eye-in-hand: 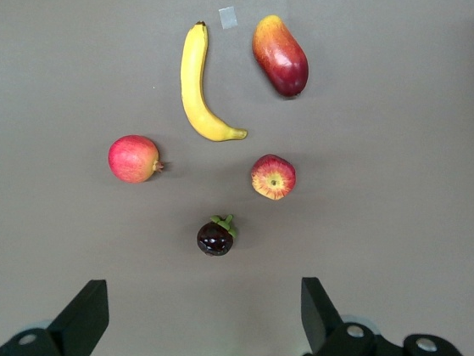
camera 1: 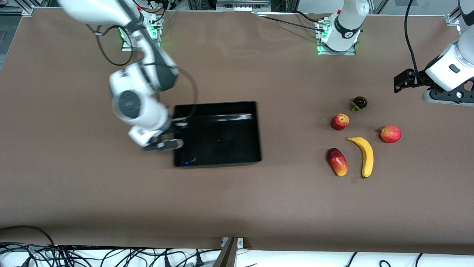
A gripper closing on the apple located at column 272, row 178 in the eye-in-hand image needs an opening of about seven centimetres.
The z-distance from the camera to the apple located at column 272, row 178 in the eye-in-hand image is fifty-one centimetres.
